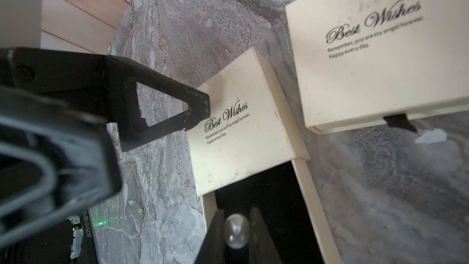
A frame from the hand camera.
<question>The pearl earring at (236, 231) width?</question>
<answer>1.1 centimetres.</answer>
<question>Tell me how far into the scene the bigger box at (385, 37) sits, measured from the camera.</question>
<answer>9.0 centimetres.</answer>
<question>depth of the pearl earring at (236, 231)</question>
<answer>7.9 centimetres.</answer>
